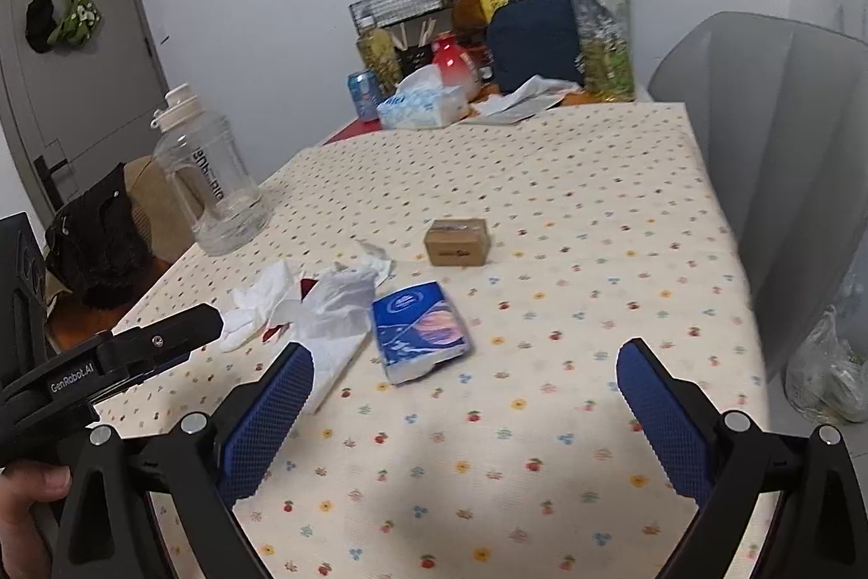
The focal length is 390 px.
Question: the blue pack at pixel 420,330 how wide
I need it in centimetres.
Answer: 5.7 centimetres

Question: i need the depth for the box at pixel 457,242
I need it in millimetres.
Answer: Somewhere near 301 millimetres.

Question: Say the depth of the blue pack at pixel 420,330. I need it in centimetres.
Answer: Its depth is about 23.2 centimetres.

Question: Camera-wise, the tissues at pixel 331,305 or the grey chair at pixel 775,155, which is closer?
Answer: Going with the tissues.

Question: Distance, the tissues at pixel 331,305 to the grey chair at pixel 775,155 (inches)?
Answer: About 24.7 inches.

